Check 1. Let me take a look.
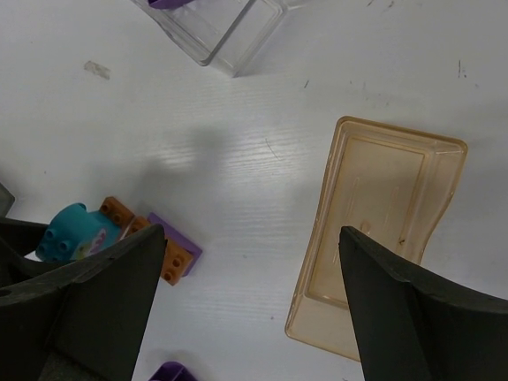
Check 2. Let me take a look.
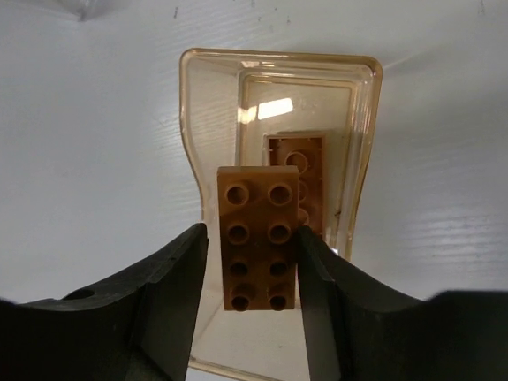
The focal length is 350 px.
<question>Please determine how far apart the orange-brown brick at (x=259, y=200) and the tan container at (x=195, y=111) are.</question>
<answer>Estimated: 10.6 cm.</answer>
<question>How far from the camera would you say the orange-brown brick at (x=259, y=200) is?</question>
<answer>Its depth is about 13.2 cm.</answer>
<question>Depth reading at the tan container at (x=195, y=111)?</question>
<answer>Looks like 21.5 cm.</answer>
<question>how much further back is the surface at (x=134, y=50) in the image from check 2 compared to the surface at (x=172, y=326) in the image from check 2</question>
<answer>Just about 11.5 cm.</answer>
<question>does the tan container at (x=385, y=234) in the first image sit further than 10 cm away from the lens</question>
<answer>yes</answer>
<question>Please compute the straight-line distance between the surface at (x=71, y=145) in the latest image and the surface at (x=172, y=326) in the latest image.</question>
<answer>My estimate is 19.4 cm.</answer>
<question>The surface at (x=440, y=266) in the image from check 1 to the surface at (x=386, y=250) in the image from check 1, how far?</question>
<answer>~20.0 cm</answer>
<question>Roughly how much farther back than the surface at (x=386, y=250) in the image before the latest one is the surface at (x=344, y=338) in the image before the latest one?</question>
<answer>by 15.3 cm</answer>
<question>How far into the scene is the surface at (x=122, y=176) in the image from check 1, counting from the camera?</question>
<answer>Around 34.4 cm.</answer>
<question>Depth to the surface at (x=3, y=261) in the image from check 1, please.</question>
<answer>I'd estimate 20.3 cm.</answer>
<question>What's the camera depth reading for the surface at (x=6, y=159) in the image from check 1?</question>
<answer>The camera is 38.1 cm from the surface at (x=6, y=159) in the image from check 1.</answer>
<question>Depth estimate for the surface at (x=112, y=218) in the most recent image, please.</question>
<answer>Estimated at 25.5 cm.</answer>
